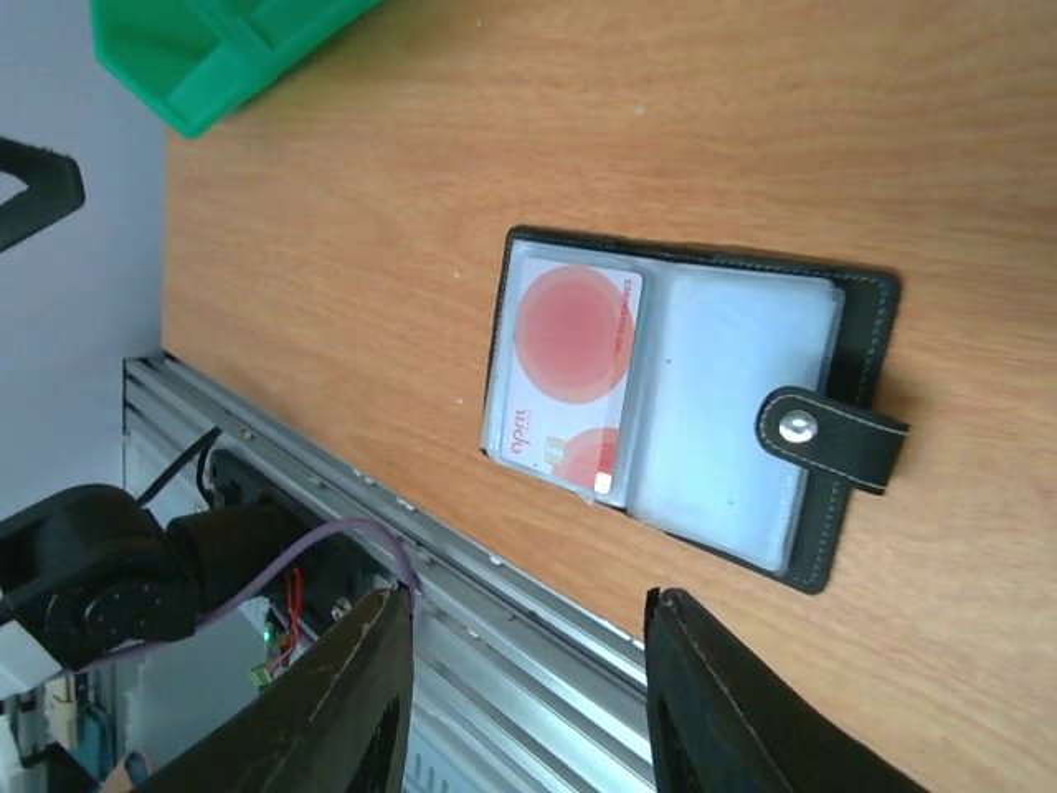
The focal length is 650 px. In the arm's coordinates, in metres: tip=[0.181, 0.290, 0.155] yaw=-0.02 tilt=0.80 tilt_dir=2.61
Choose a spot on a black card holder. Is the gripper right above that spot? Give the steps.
Black card holder: at (828, 430)
Spot straight below the gripper: (817, 481)
Gap right in the picture ~ 0.004 m
Gap up in the picture ~ 0.016 m
Picture right, in the arm's axes = (cos(yaw), sin(yaw)) = (cos(-0.02), sin(-0.02)) = (1.000, -0.020)
Picture up, in the arm's axes = (-sin(yaw), cos(yaw)) = (0.020, 1.000)
Move = gap right * picture right + gap up * picture up = 0.004 * (1.000, -0.020) + 0.016 * (0.020, 1.000) = (0.004, 0.016) m
Goal = tip + move = (0.181, 0.290) + (0.004, 0.016) = (0.185, 0.306) m
Length of the move = sqrt(0.004**2 + 0.016**2) = 0.016 m
Lined up (within 0.02 m)? 0.016 < 0.02, so yes
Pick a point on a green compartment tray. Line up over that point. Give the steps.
Green compartment tray: at (228, 42)
Spot straight below the gripper: (817, 481)
Gap right in the picture ~ -0.291 m
Gap up in the picture ~ 0.196 m
Picture right, in the arm's axes = (cos(yaw), sin(yaw)) = (cos(-0.02), sin(-0.02)) = (1.000, -0.020)
Picture up, in the arm's axes = (-sin(yaw), cos(yaw)) = (0.020, 1.000)
Move = gap right * picture right + gap up * picture up = -0.291 * (1.000, -0.020) + 0.196 * (0.020, 1.000) = (-0.287, 0.202) m
Goal = tip + move = (0.181, 0.290) + (-0.287, 0.202) = (-0.106, 0.492) m
Length of the move = sqrt((-0.287)**2 + 0.202**2) = 0.351 m
Already lined up (within 0.02 m)? 0.351 >= 0.02, so no
